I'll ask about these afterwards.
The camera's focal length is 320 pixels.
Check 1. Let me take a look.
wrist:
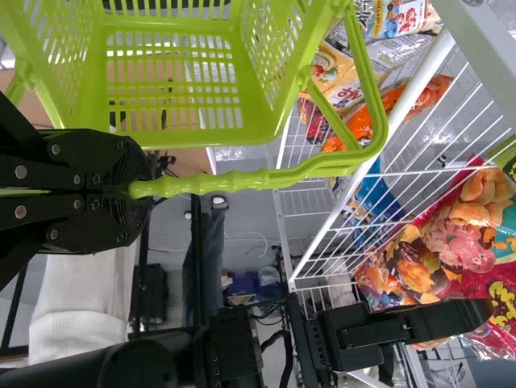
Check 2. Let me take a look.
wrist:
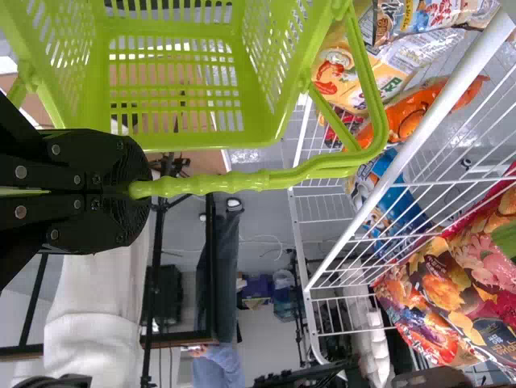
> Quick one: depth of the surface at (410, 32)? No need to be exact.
Approximately 33 centimetres
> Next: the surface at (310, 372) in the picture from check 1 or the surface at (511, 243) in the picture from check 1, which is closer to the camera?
The surface at (310, 372) in the picture from check 1
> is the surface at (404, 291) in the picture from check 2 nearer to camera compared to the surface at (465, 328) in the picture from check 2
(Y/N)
N
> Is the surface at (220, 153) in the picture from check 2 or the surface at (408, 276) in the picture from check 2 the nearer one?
The surface at (408, 276) in the picture from check 2
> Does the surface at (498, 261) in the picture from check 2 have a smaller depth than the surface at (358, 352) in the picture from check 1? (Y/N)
N
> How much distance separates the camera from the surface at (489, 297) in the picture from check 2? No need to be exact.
Approximately 40 centimetres
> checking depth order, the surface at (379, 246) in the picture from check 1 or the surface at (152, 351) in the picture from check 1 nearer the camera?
The surface at (152, 351) in the picture from check 1
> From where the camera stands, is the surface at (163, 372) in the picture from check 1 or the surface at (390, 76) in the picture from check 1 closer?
The surface at (163, 372) in the picture from check 1
